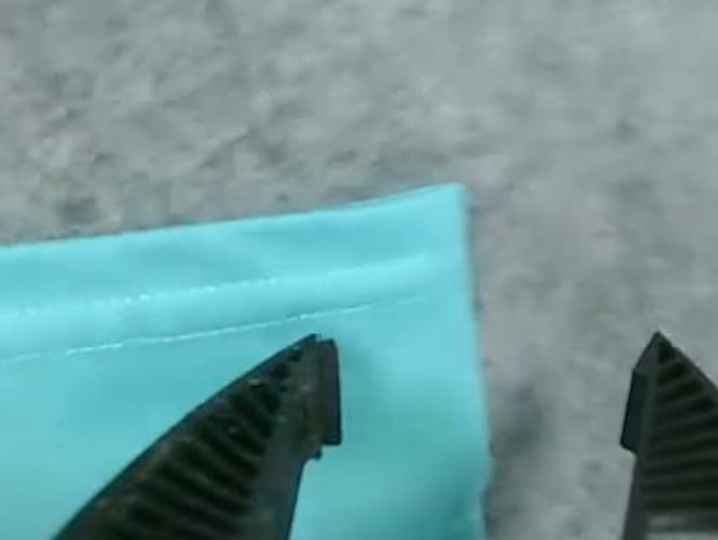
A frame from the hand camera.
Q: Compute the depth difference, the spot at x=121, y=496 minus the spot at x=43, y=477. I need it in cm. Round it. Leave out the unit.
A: -3
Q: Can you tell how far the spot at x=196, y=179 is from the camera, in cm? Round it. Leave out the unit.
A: 12
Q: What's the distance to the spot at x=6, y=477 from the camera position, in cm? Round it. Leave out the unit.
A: 13
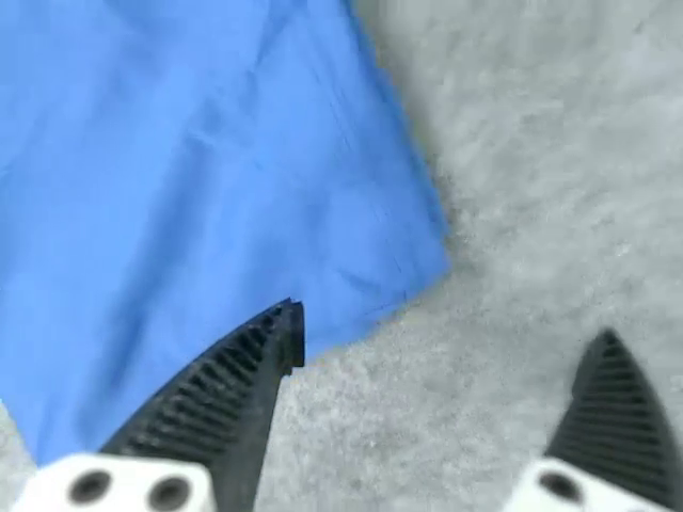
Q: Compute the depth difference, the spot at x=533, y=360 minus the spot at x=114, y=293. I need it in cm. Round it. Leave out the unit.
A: 3
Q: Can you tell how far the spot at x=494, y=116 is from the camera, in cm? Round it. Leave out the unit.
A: 18
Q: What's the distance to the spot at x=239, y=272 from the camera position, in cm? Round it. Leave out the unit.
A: 18
